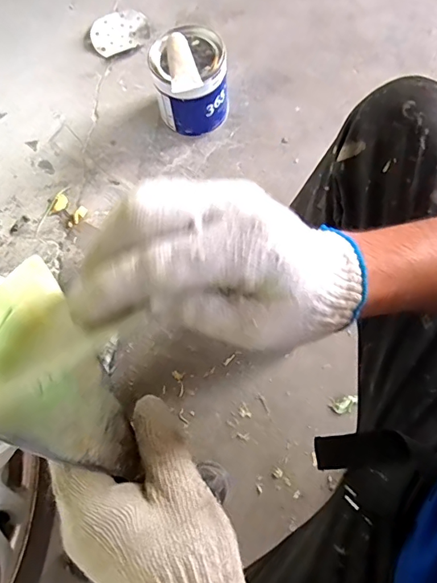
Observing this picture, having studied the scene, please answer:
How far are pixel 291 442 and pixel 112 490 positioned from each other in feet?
2.006

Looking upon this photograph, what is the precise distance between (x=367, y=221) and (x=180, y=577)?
348 millimetres

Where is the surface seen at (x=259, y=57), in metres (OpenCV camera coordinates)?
(0.096, -0.549, 1.069)

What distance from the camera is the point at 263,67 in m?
1.060

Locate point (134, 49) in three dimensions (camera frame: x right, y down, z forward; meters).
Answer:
(-0.201, -0.581, 1.094)

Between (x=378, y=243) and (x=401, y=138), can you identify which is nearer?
(x=378, y=243)

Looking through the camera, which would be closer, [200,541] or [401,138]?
[200,541]

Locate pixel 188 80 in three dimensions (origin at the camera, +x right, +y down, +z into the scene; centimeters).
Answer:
(-5.6, -39.0, 84.2)

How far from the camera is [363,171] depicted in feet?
1.468

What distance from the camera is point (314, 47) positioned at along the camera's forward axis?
3.463 feet

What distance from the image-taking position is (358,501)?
40.4 cm

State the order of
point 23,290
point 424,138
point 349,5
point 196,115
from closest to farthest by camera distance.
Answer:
point 23,290
point 424,138
point 196,115
point 349,5

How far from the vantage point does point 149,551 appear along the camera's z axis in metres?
0.212

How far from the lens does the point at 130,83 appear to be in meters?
1.066

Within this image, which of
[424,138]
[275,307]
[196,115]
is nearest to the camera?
[275,307]

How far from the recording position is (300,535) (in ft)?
1.394

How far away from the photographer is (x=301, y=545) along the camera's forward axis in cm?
41.0

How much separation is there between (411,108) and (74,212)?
0.723 m

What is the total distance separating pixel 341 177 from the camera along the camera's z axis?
0.474 meters

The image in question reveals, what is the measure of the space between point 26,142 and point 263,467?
2.808 feet

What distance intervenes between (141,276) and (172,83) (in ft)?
2.514

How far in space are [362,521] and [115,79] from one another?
1.039 metres

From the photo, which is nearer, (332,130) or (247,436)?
(247,436)
